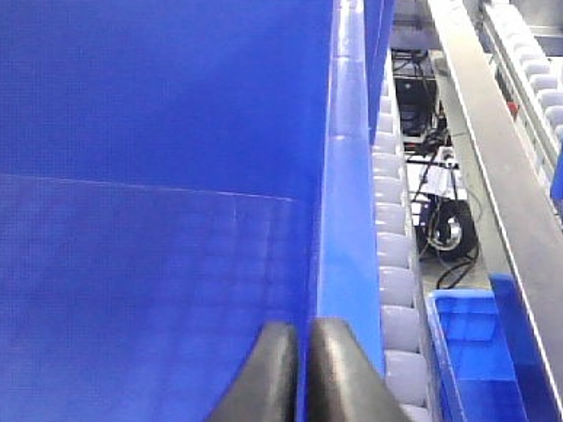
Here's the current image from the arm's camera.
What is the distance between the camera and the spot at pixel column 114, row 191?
0.483 metres
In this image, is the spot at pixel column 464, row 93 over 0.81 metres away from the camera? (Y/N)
N
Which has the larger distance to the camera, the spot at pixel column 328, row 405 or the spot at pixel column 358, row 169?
The spot at pixel column 358, row 169
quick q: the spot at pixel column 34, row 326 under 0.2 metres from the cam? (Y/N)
N
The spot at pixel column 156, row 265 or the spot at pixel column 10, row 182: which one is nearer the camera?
The spot at pixel column 156, row 265
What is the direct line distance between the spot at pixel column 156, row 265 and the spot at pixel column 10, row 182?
0.137 metres
